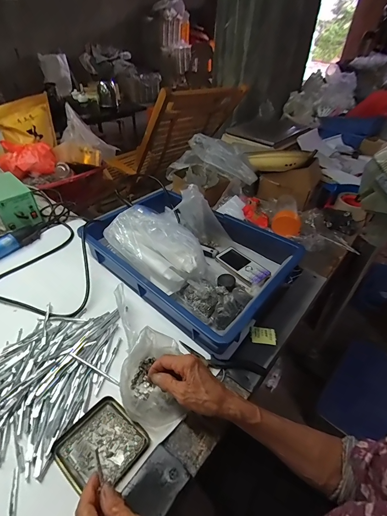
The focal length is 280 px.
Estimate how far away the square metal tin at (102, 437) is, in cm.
37.8
